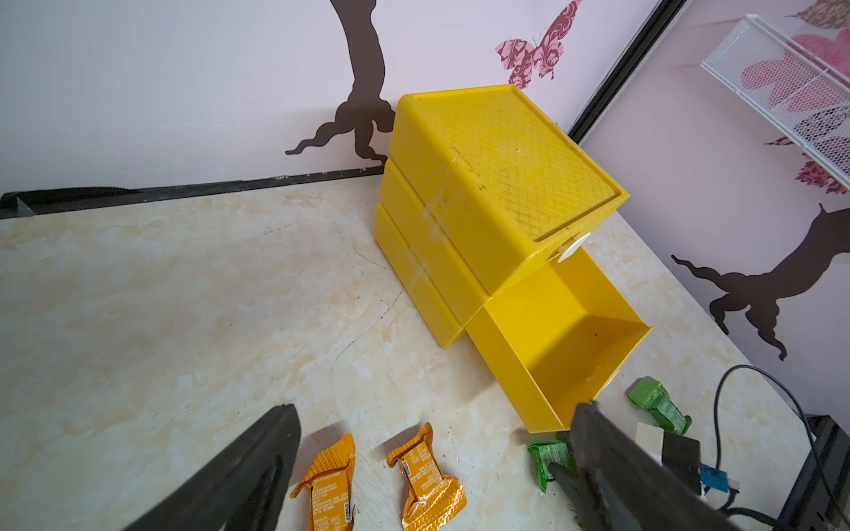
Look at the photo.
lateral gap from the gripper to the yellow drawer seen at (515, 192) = 8 centimeters to the right
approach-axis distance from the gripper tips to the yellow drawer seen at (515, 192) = 21 centimeters
